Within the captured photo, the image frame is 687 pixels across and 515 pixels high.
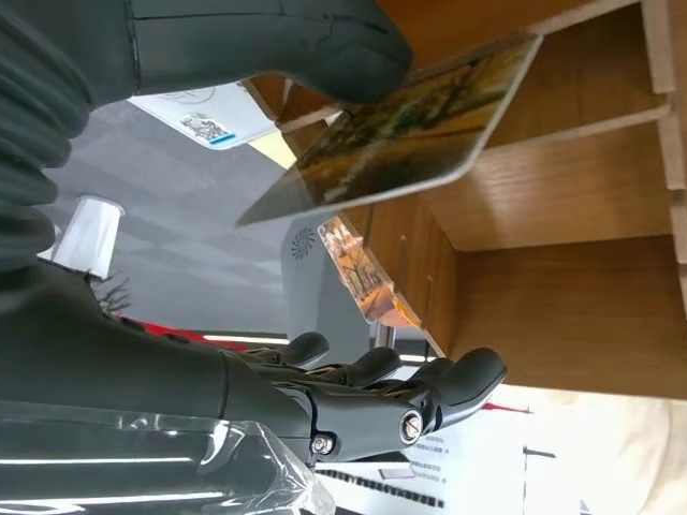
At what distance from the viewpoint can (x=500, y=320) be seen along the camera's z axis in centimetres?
19.1

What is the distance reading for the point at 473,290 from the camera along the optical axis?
20.6cm

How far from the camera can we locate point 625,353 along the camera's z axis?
0.154 m

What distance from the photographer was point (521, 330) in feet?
0.600

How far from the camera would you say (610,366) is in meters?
0.156

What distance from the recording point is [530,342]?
0.584 feet

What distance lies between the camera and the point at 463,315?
203 mm

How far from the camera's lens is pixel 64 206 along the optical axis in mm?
2973

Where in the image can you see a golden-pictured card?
[397, 129]
